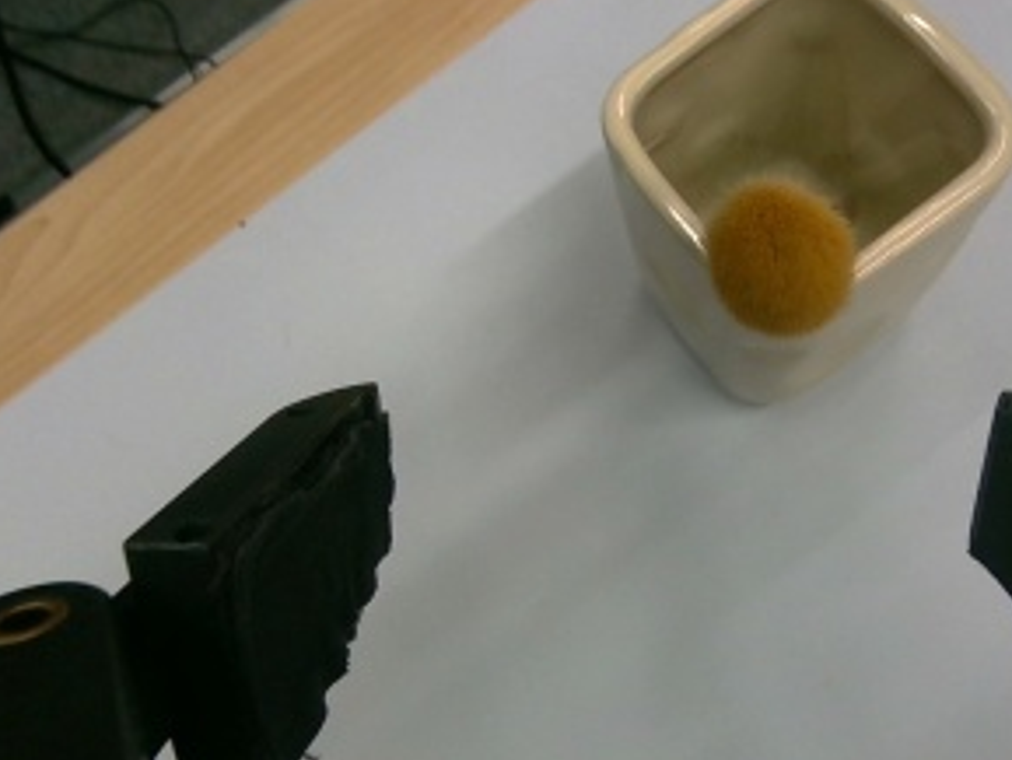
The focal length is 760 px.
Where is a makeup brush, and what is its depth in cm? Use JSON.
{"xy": [779, 239], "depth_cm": 12.3}
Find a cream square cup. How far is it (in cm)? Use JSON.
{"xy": [817, 85], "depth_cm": 22.7}
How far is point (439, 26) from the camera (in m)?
0.347
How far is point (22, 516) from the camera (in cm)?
30.4
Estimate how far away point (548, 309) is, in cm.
29.3
